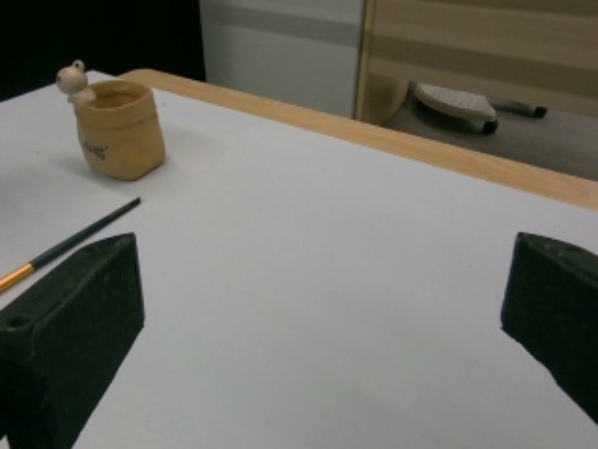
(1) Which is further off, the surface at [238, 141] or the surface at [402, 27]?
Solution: the surface at [402, 27]
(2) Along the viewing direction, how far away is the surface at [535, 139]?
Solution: approx. 174.5 cm
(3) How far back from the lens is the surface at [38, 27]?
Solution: approx. 87.8 cm
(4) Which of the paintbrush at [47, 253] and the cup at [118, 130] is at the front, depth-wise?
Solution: the paintbrush
